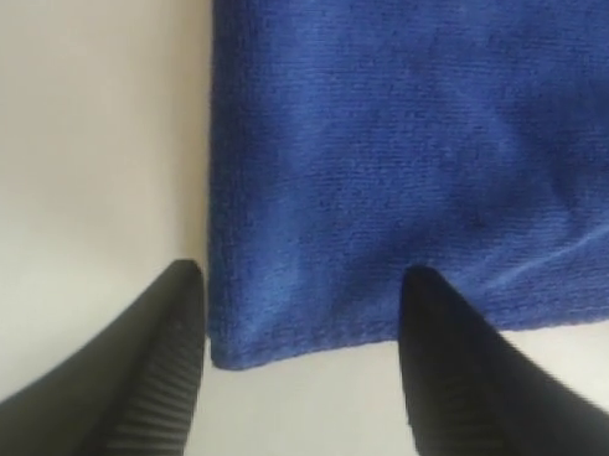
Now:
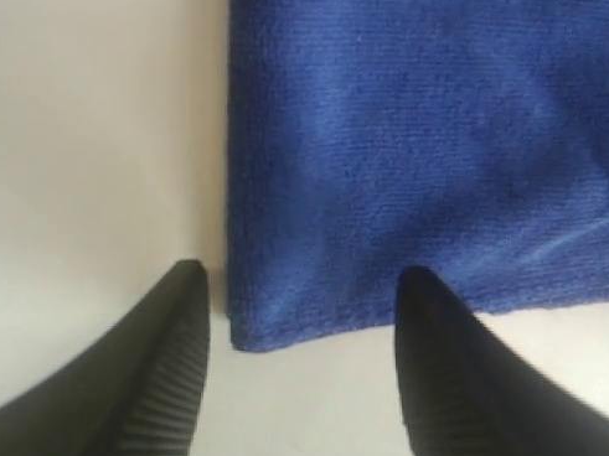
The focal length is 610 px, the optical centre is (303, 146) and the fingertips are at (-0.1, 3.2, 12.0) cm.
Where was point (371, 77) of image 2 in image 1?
[344, 113]
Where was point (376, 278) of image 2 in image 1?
[349, 301]
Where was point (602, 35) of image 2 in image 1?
[563, 76]
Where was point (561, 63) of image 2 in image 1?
[524, 102]
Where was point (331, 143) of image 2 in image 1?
[307, 174]
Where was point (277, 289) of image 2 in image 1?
[254, 311]
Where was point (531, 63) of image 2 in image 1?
[496, 102]
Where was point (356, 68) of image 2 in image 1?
[330, 106]
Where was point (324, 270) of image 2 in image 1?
[300, 293]
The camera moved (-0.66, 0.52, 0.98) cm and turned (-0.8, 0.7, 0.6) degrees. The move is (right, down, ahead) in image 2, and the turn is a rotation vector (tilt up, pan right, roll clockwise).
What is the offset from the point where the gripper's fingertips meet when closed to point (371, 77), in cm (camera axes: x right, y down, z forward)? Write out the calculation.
In image 1: (344, 113)
Lens distortion: small
Corrected for the turn = (344, 113) rotated by (0.8, -0.7, -0.6) degrees = (336, 104)
Disparity in x = 336 - 371 = -35 px
Pixels from centre = 336 - 303 = 33 px
Depth = (focal length * move right - pixels from centre * move ahead) / disparity = (610 * (-0.66) - 33 * 0.98) / (-35) = (-402.6 - 32.34) / (-35) = -434.94 / (-35) = 12.4 cm
Right of the camera = (x - centre x) * depth / focal length = (371 - 303) * 12.4 / 610 = 1.4 cm
Down from the camera = (y - centre y) * depth / focal length = (77 - 146) * 12.4 / 610 = -1.4 cm
From the fingertips = (right, down, depth) - fingertips = (1.4, -1.4, 12.4) - (-0.1, 3.2, 12.0) = (1.5, -4.6, 0.4) cm
Would closing now pinch that exact spot? no
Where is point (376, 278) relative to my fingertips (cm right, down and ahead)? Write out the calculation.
In image 1: (349, 301)
Lens distortion: small
Corrected for the turn = (349, 301) rotated by (0.8, -0.7, -0.6) degrees = (343, 291)
Disparity in x = 343 - 376 = -33 px
Pixels from centre = 343 - 303 = 40 px
Depth = (focal length * move right - pixels from centre * move ahead) / disparity = (610 * (-0.66) - 40 * 0.98) / (-33) = (-402.6 - 39.2) / (-33) = -441.8 / (-33) = 13.4 cm
Right of the camera = (x - centre x) * depth / focal length = (376 - 303) * 13.4 / 610 = 1.6 cm
Down from the camera = (y - centre y) * depth / focal length = (278 - 146) * 13.4 / 610 = 2.9 cm
From the fingertips = (right, down, depth) - fingertips = (1.6, 2.9, 13.4) - (-0.1, 3.2, 12.0) = (1.7, -0.3, 1.4) cm
Would closing now pinch that exact spot? maybe
